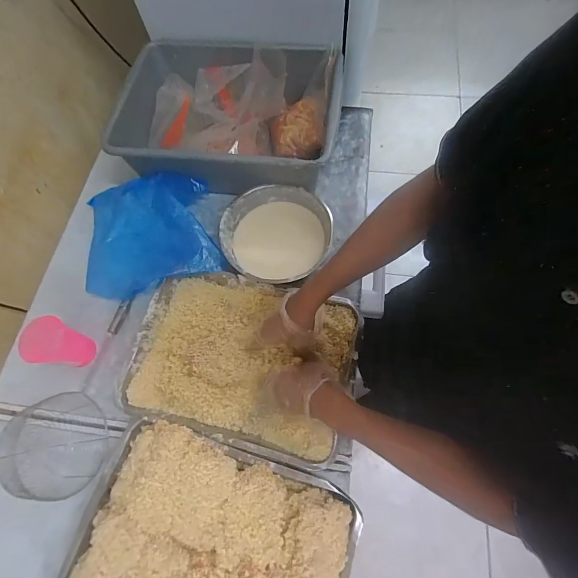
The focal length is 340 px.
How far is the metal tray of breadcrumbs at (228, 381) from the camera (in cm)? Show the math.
Edge pixels: (138, 336), (351, 384)
True span: about 39.0 cm
Span in pixels = sqrt((351 - 138)^2 + (384 - 336)^2) = 218 px
Depth = focal length * true span / span in pixels = 340 * 39.0 / 218 = 60.8 cm
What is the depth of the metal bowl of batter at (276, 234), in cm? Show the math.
Edge pixels: (218, 234), (332, 234)
True span: about 23.0 cm
Span in pixels = 332 - 218 = 114 px
Depth = focal length * true span / span in pixels = 340 * 23.0 / 114 = 68.6 cm
